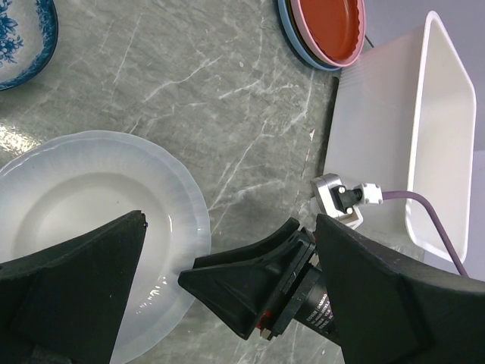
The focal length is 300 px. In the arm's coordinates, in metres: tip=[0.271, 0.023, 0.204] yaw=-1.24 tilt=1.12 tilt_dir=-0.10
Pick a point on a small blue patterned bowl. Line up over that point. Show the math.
Small blue patterned bowl: pixel (29, 26)
Spot straight below the gripper: (111, 211)
Offset right in the image ≈ -0.079 m
Offset up in the image ≈ 0.148 m
Image right, in the arm's axes = (cos(yaw), sin(yaw)) = (cos(-1.24), sin(-1.24)) = (0.325, -0.946)
Image up, in the arm's axes = (-sin(yaw), cos(yaw)) = (0.946, 0.325)
Move = offset right × image right + offset up × image up = -0.079 × (0.325, -0.946) + 0.148 × (0.946, 0.325) = (0.114, 0.123) m
New position = tip + move = (0.271, 0.023) + (0.114, 0.123) = (0.385, 0.146) m
Length of the move = √(0.114² + 0.123²) = 0.168 m
Lined up before the move (within 0.02 m)? 0.168 ≥ 0.02, so no
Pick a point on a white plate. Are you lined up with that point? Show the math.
White plate: pixel (79, 181)
Spot straight below the gripper: (111, 211)
Offset right in the image ≈ -0.036 m
Offset up in the image ≈ 0.026 m
Image right, in the arm's axes = (cos(yaw), sin(yaw)) = (cos(-1.24), sin(-1.24)) = (0.325, -0.946)
Image up, in the arm's axes = (-sin(yaw), cos(yaw)) = (0.946, 0.325)
Move = offset right × image right + offset up × image up = -0.036 × (0.325, -0.946) + 0.026 × (0.946, 0.325) = (0.013, 0.043) m
New position = tip + move = (0.271, 0.023) + (0.013, 0.043) = (0.284, 0.066) m
Length of the move = √(0.013² + 0.043²) = 0.045 m
Lined up (within 0.02 m)? 0.045 ≥ 0.02, so no
